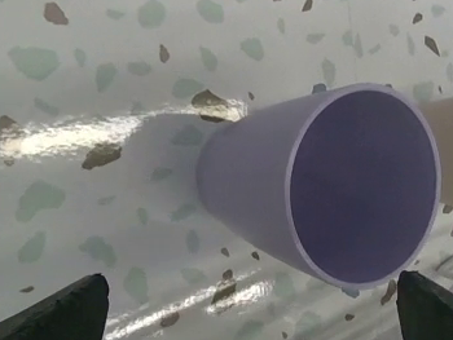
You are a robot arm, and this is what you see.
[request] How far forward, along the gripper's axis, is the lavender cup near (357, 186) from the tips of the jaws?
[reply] Something like 8 centimeters.
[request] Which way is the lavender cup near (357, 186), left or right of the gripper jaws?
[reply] From what I can see, right.
